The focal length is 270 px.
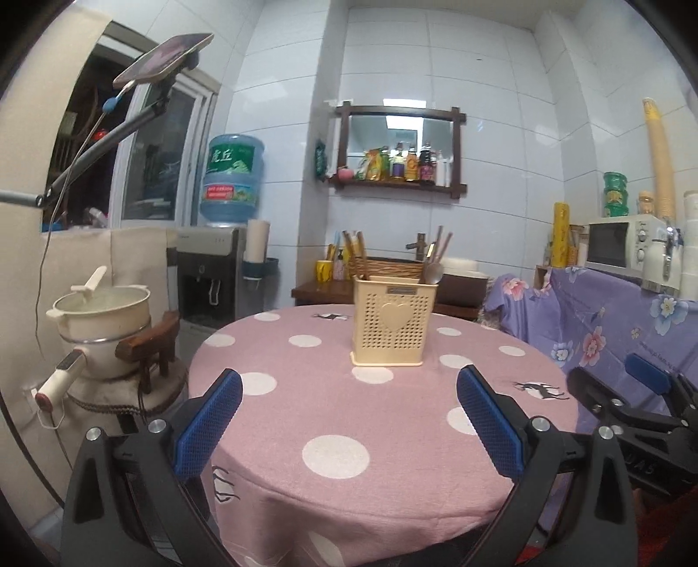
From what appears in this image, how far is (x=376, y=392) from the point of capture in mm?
381

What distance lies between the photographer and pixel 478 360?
0.501m

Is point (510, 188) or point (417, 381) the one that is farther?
point (510, 188)

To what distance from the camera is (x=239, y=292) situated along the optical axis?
1.013 meters

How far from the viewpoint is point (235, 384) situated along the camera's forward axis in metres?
0.102

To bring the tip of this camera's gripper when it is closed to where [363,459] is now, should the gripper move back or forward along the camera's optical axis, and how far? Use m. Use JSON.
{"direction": "forward", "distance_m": 0.109}

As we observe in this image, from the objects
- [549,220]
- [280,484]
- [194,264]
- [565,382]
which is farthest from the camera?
[549,220]

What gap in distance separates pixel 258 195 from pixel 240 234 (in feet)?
1.050

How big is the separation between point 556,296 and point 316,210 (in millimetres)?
1310

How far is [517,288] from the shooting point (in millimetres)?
944

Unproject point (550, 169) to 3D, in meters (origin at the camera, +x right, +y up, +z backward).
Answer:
(1.250, 0.768, -1.177)

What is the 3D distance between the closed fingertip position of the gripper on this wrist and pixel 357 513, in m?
0.159

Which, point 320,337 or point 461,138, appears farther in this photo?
point 461,138

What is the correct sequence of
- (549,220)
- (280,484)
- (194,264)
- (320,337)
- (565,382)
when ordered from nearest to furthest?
(280,484)
(565,382)
(320,337)
(194,264)
(549,220)

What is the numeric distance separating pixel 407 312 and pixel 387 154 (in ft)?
3.890

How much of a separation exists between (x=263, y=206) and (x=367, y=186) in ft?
2.007

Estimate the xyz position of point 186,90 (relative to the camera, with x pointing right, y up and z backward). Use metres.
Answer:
(-0.772, 0.954, -0.810)

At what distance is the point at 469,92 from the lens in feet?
3.917

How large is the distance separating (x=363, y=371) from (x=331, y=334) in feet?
0.617

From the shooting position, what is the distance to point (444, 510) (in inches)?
6.59

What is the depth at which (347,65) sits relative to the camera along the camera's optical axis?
130.8cm

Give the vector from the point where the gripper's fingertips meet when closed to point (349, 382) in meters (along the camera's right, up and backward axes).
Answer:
(0.000, -0.107, -0.275)

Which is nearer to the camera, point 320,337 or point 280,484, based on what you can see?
point 280,484

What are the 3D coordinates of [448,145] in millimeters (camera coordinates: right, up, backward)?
(577, 859, -1311)

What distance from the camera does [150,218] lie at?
2.911 ft

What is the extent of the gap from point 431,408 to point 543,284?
132.5cm

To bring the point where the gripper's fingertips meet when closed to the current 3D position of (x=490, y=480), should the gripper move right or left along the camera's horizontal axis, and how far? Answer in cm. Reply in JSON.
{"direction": "right", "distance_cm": 14.5}
